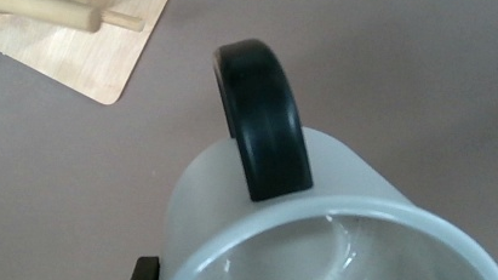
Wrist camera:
the black handle near column 267, row 118 physical width (cm): 1.7
the black handle near column 267, row 118 measured length (cm): 4.0
range to the black handle near column 267, row 118 (cm): 10.9
